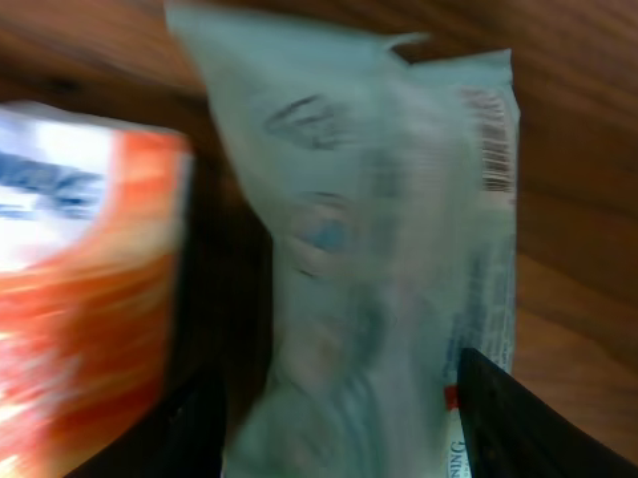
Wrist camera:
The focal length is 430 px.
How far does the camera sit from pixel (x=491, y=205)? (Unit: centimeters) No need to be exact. Approximately 11 cm.
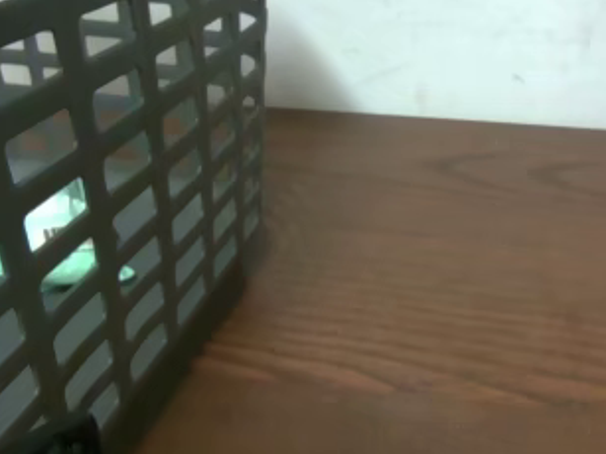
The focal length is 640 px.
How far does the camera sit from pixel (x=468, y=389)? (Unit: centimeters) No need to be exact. Approximately 32 cm.
